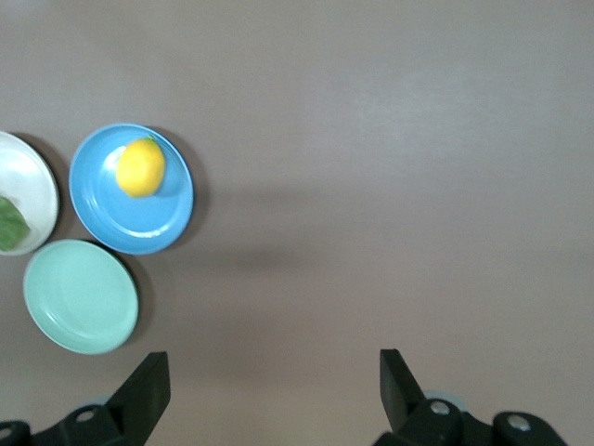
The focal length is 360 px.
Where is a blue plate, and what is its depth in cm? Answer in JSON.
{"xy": [128, 225], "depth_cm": 57.8}
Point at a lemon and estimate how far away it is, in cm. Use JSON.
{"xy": [141, 164], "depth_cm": 50.0}
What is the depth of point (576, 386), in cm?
54.6
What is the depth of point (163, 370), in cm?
14.5
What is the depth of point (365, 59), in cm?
49.8
